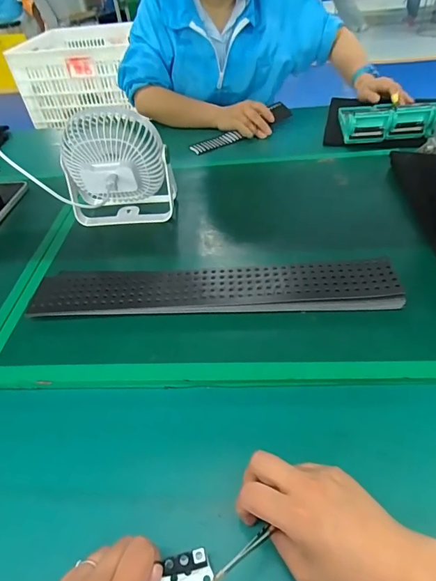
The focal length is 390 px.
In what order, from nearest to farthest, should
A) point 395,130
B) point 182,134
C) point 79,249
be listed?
point 79,249 < point 395,130 < point 182,134

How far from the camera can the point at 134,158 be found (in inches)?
21.46

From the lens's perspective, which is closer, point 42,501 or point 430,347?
point 430,347

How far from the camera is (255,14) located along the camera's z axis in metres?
0.851

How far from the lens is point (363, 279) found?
1.539ft

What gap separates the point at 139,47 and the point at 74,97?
0.801 metres

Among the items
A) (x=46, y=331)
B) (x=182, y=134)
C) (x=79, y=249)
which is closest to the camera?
(x=46, y=331)

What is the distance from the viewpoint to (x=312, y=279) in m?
0.476

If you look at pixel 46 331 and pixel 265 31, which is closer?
pixel 46 331

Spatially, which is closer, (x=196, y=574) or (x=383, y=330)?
(x=196, y=574)

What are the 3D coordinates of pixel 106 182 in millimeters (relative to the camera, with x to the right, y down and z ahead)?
(-157, -153, 553)

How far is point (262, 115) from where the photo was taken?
0.820 metres

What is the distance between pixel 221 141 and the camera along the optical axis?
83.0 cm

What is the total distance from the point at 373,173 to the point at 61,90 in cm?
131.3

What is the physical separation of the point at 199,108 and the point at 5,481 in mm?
777

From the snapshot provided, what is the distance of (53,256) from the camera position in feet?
1.947

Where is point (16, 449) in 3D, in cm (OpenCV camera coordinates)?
(-25.6, 20.2, 49.6)

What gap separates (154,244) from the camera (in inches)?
25.74

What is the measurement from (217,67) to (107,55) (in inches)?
28.01

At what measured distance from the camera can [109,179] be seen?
552 mm

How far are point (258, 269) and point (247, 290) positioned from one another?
1.72 inches

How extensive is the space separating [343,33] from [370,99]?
0.223 metres

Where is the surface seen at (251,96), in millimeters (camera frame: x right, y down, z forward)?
(83, -475, 957)
